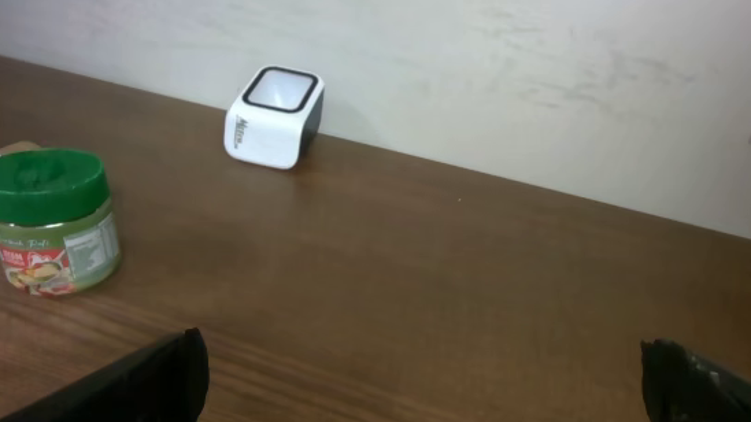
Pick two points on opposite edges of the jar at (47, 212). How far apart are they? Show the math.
Real span ≈ 9.8 cm
Edge pixels: (36, 151), (62, 293)
Span in the image = √((62 − 36)² + (293 − 151)²) = 144 px
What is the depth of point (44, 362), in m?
0.263
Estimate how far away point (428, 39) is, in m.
0.571
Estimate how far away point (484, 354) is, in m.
0.335
